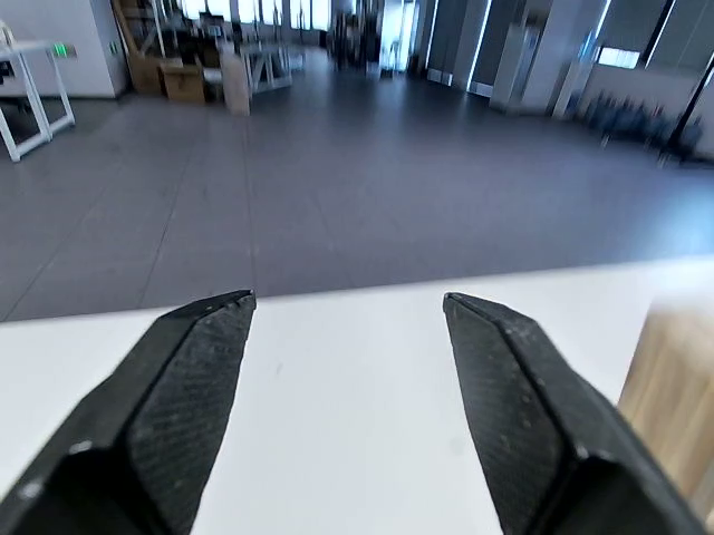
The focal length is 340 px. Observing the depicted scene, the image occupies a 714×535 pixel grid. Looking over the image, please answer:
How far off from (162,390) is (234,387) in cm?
3.1

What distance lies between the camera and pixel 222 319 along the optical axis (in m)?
0.078

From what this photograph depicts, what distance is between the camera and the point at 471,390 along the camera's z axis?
8.0cm

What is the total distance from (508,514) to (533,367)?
2.8cm

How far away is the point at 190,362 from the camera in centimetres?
6.4

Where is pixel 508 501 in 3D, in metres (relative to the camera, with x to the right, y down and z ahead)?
(0.028, 0.040, 0.063)

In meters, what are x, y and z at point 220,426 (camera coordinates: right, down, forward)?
(-0.030, 0.032, 0.076)

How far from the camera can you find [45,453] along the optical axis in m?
0.047

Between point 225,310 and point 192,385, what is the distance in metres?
0.020

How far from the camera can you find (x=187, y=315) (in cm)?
7.0

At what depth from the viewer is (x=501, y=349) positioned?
6.6 cm

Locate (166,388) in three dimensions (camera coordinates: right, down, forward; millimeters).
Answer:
(-32, 18, 57)

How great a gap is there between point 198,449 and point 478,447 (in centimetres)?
5.8

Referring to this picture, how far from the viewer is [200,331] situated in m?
0.069

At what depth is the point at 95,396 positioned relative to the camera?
54mm

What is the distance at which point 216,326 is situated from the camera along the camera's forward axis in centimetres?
7.5
